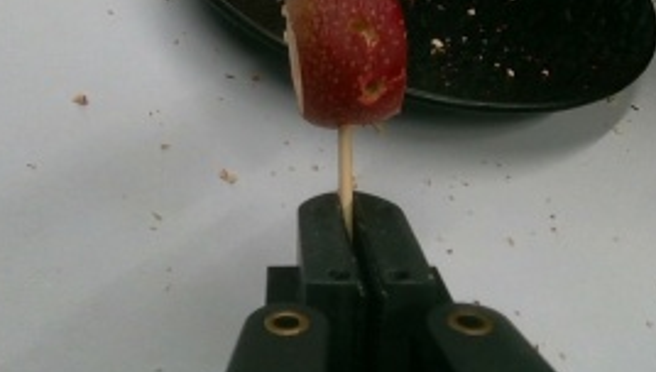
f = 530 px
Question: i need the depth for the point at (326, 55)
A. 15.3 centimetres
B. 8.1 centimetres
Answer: B.

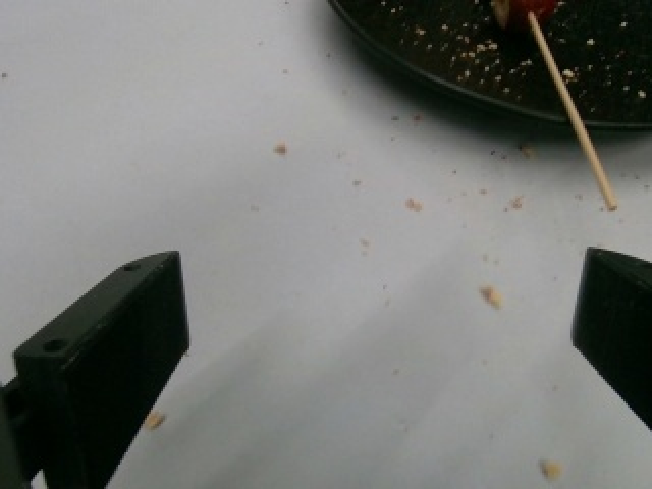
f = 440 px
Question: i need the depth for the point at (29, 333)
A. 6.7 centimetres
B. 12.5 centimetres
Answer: B.

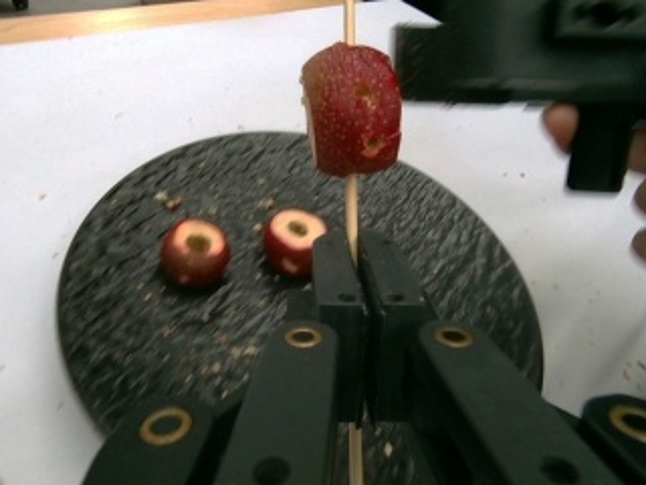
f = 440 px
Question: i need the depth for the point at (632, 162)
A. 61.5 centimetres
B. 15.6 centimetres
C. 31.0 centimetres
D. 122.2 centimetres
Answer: B.

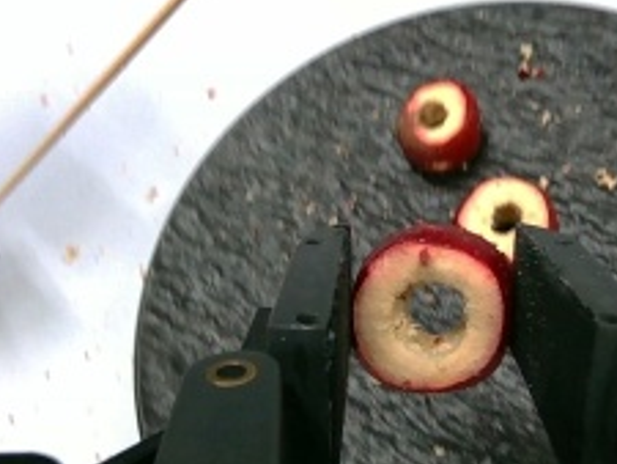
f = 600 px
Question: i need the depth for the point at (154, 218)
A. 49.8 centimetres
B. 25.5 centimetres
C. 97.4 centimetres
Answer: B.

